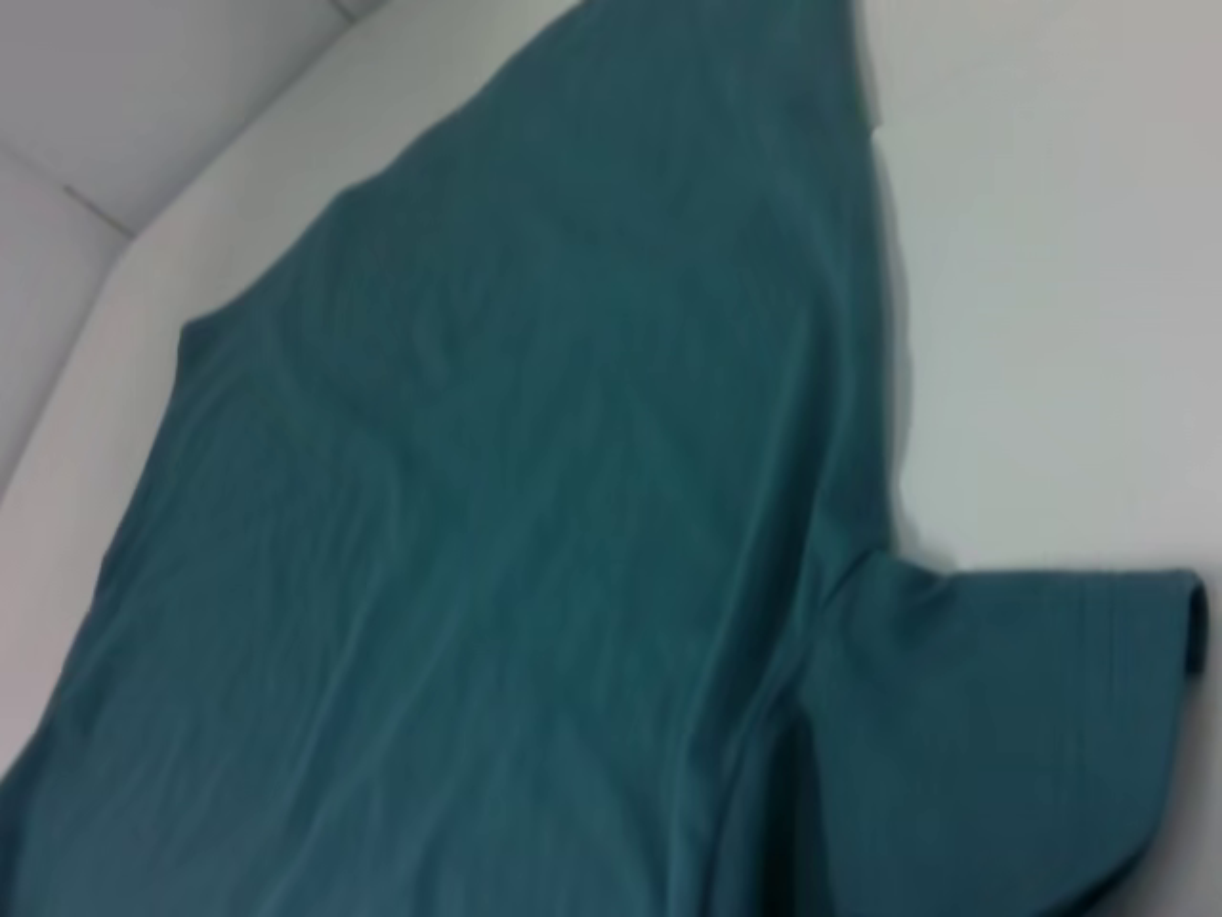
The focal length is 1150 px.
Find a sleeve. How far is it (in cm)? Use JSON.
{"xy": [995, 711], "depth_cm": 24.3}
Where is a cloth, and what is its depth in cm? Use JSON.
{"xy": [506, 602], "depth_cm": 38.1}
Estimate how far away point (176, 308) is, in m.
0.916
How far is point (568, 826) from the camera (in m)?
0.307
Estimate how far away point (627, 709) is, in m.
0.312
